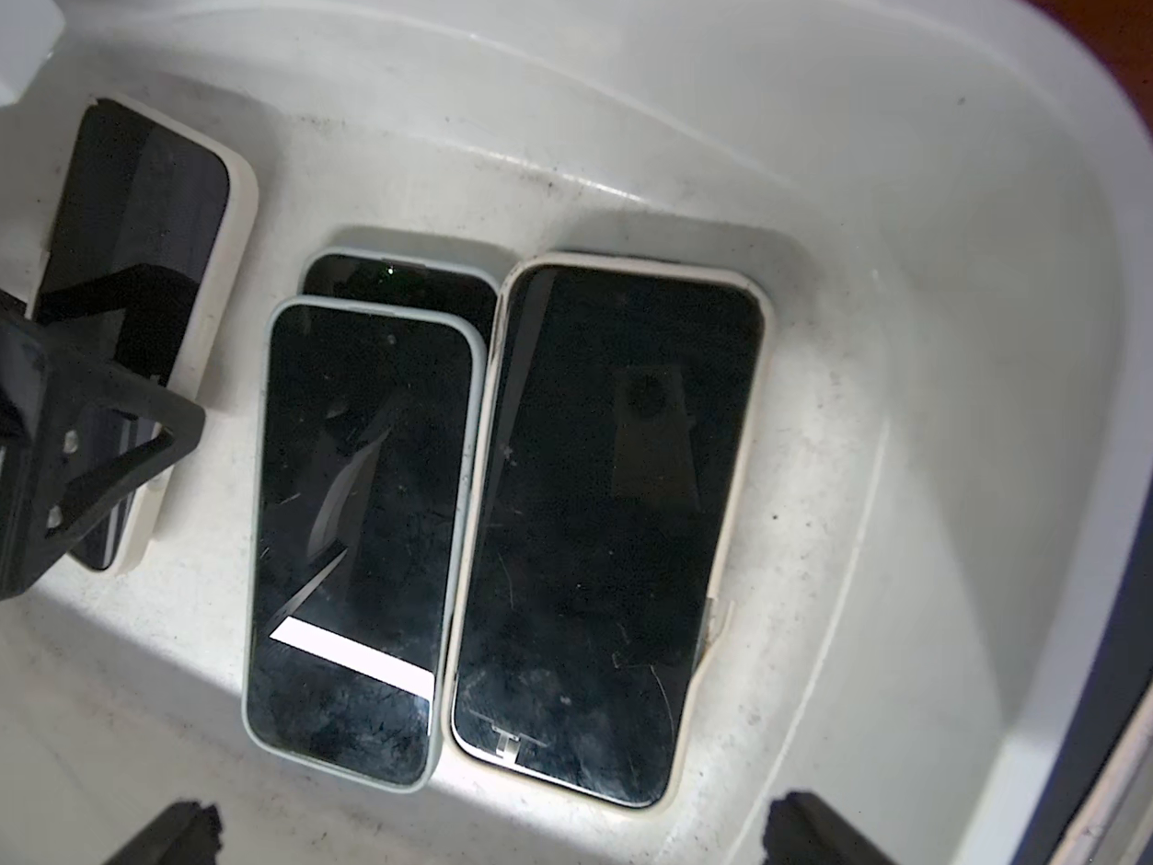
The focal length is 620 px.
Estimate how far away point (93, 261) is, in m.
0.225
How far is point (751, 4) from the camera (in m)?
0.123
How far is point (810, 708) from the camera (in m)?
0.191
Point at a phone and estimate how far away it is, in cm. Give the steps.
Position in the image: (376, 373)
Endpoints: (331, 771), (382, 305)
Apparent size = √((382 − 331)² + (771 − 305)²) = 469 px
Real size ≈ 15.2 cm
Distance from the camera = focal length × real size ÷ apparent size = 620 × 15.2 ÷ 469 = 20.1 cm
